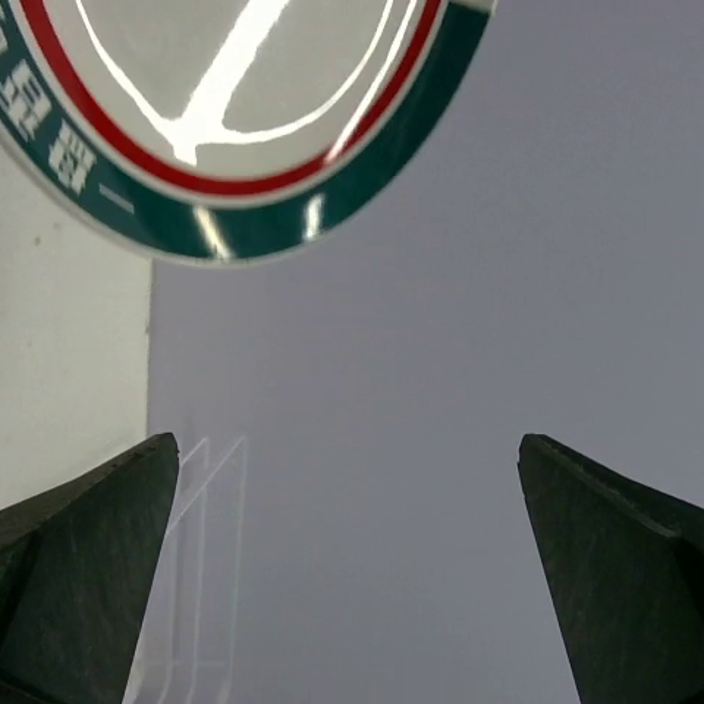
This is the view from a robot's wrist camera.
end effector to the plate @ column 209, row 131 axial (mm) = 113
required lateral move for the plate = left
